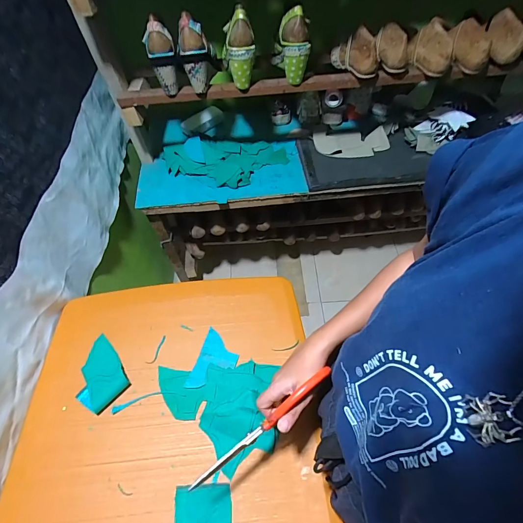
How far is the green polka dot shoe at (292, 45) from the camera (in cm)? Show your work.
Edge pixels: (290, 9), (300, 83)
Actual size across the line of sight ≈ 18.9 cm
Apparent size = sqrt((300 - 290)^2 + (83 - 9)^2) = 75 px
Focal length ≈ 320 px
Depth = focal length * actual size / apparent size = 320 * 18.9 / 75 = 80.6 cm
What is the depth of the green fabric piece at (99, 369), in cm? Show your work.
Edge pixels: (75, 397), (118, 356)
Actual size across the line of sight ≈ 10.5 cm
Apparent size = sqrt((118 - 75)^2 + (397 - 356)^2) = 59 px
Depth = focal length * actual size / apparent size = 320 * 10.5 / 59 = 56.9 cm
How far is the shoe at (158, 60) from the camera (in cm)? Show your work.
Edge pixels: (149, 15), (176, 94)
Actual size across the line of sight ≈ 18.4 cm
Apparent size = sqrt((176 - 149)^2 + (94 - 15)^2) = 83 px
Depth = focal length * actual size / apparent size = 320 * 18.4 / 83 = 70.9 cm
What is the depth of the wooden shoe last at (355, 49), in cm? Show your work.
Edge pixels: (362, 25), (362, 79)
Actual size across the line of sight ≈ 15.1 cm
Apparent size = 79 - 25 = 54 px
Depth = focal length * actual size / apparent size = 320 * 15.1 / 54 = 89.5 cm
